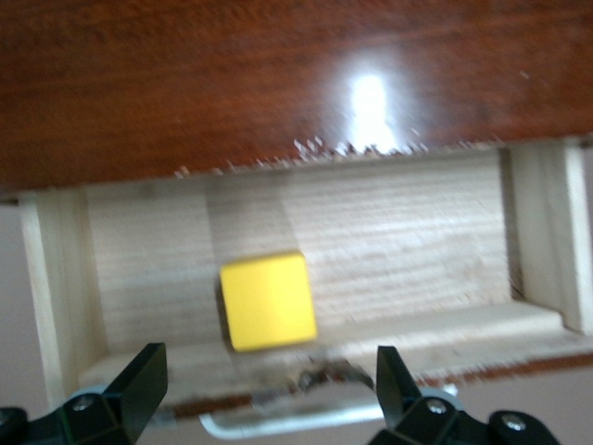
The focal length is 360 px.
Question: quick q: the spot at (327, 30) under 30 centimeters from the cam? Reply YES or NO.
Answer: YES

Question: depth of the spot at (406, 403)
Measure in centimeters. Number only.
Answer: 11.2

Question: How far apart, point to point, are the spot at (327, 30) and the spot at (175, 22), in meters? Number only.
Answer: 0.071

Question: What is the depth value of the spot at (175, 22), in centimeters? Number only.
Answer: 16.5

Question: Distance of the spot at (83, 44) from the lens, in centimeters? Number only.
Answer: 16.4

